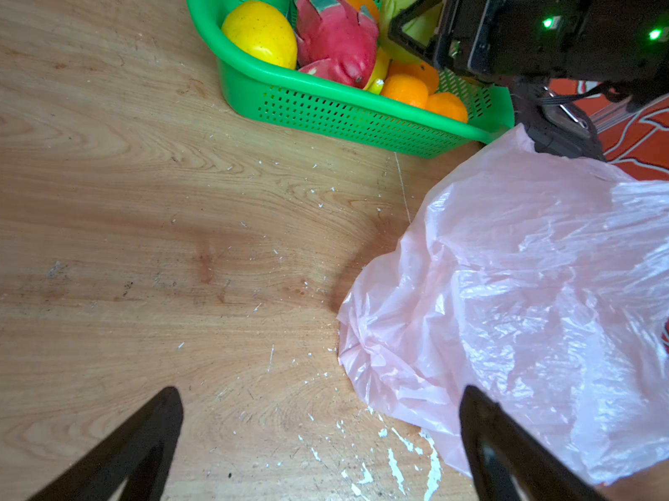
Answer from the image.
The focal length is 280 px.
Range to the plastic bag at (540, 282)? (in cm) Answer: 21.3 cm
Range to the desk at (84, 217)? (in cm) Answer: 21.2 cm
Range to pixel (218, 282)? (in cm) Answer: 24.6 cm
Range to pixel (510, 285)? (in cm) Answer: 22.0 cm
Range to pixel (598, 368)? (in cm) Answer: 19.9 cm
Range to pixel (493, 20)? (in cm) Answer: 22.5 cm
